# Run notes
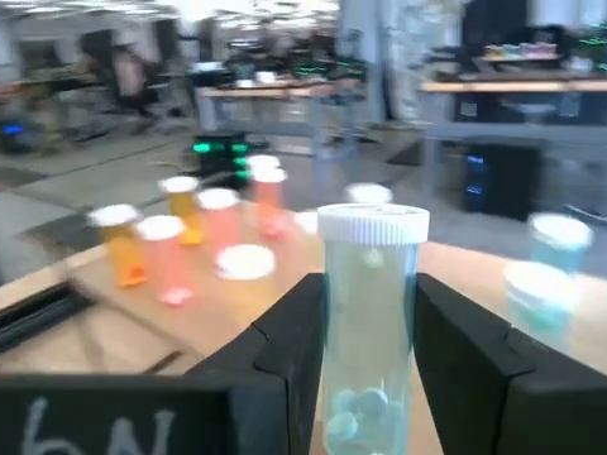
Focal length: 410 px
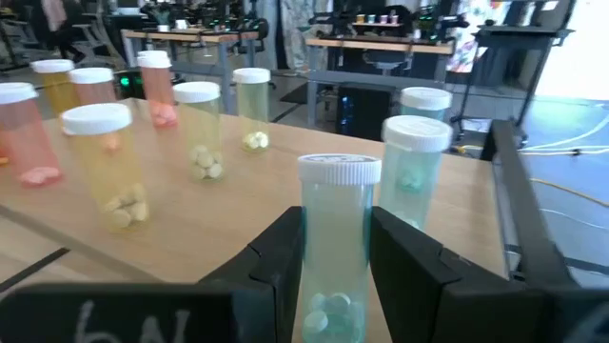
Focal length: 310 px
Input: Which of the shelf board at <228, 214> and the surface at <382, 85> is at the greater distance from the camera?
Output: The surface at <382, 85>.
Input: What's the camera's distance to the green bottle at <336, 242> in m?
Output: Roughly 0.10 m.
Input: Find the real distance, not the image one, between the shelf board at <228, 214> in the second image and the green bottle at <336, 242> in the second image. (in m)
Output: Roughly 0.09 m.
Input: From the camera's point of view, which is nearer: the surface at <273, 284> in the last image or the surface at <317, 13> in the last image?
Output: The surface at <273, 284> in the last image.
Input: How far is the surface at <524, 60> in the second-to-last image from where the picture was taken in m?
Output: Roughly 2.64 m.
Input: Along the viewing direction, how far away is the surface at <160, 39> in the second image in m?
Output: Roughly 3.26 m.
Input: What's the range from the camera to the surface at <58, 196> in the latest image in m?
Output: Roughly 0.19 m.
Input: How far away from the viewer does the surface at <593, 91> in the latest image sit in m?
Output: Roughly 3.80 m.
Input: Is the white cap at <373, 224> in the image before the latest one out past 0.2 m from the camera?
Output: No.
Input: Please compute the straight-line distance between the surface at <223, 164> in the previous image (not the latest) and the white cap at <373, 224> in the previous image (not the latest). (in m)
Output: Roughly 3.92 m.
